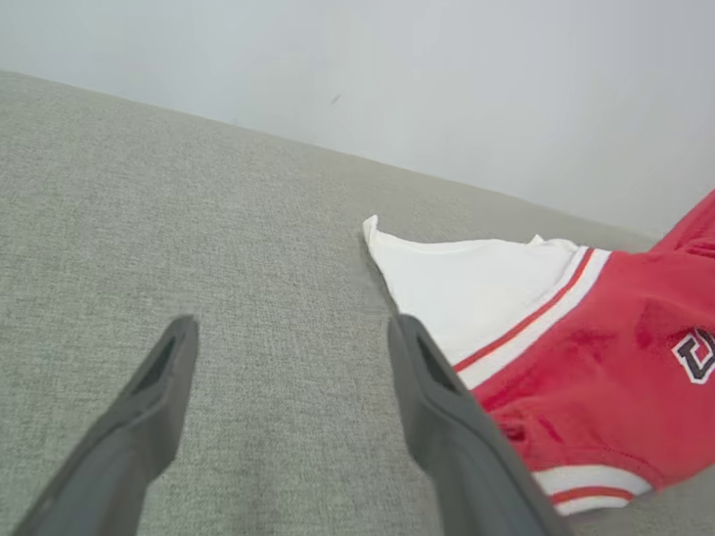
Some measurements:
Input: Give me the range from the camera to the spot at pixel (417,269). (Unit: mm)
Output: I'd estimate 270 millimetres.
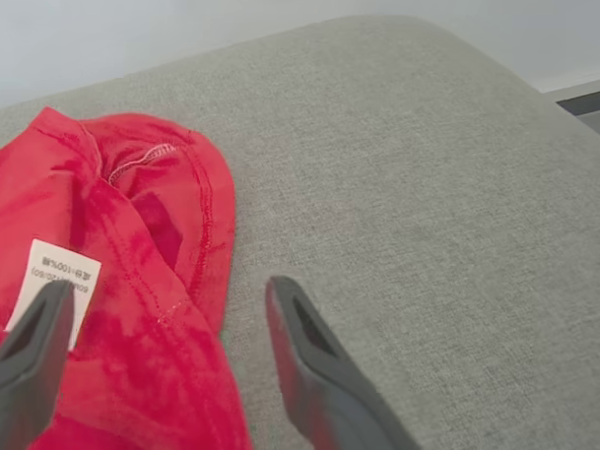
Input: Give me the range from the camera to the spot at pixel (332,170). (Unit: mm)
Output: I'd estimate 257 millimetres.
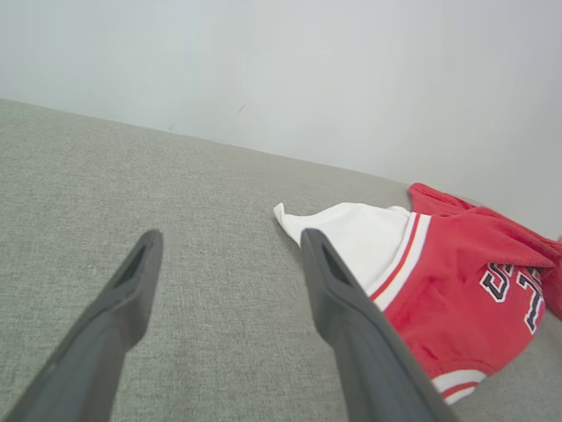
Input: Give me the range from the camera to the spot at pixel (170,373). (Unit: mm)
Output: I'd estimate 156 millimetres.
